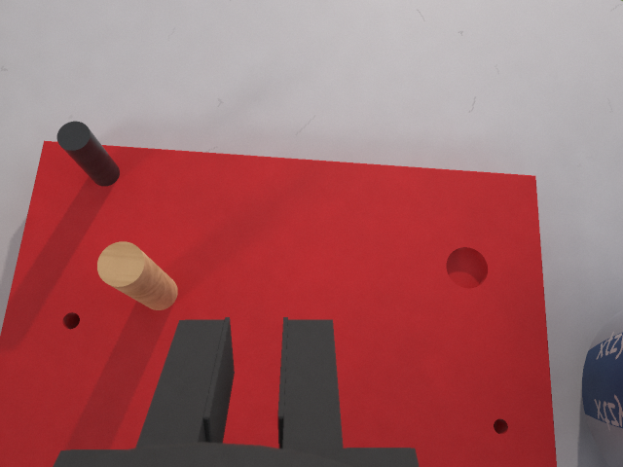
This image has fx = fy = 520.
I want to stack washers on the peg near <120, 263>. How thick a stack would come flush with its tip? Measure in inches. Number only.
2

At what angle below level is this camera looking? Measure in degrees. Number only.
73

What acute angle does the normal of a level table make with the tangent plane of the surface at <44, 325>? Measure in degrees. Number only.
90

